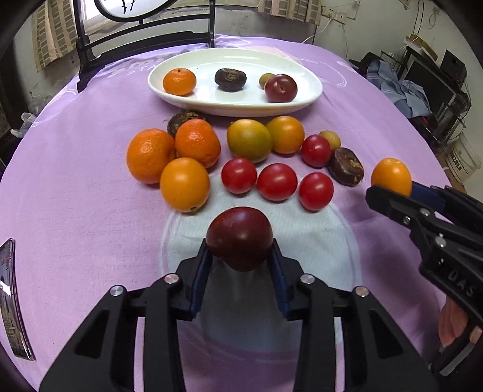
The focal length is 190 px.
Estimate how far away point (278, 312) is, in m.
0.106
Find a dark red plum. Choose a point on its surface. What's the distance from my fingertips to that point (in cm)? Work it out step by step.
Where the fingertips would meet: pixel (238, 247), depth ≈ 13.1 cm
Dark red plum: pixel (240, 237), depth ≈ 9.6 cm
Ahead = object depth − fingertip depth = 9.6 − 13.1 = -3.5 cm
Right of the fingertips ≈ 0.1 cm
Down from the fingertips ≈ -1.5 cm
Straight-line distance = √(ahead² + right² + down²) = √((-3.5)² + 0.1² + (-1.5)²) = 3.8 cm
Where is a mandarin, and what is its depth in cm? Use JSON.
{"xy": [179, 81], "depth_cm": 18.8}
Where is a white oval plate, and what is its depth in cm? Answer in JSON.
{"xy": [308, 90], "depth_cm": 22.8}
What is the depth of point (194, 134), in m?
0.133
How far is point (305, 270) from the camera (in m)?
0.123
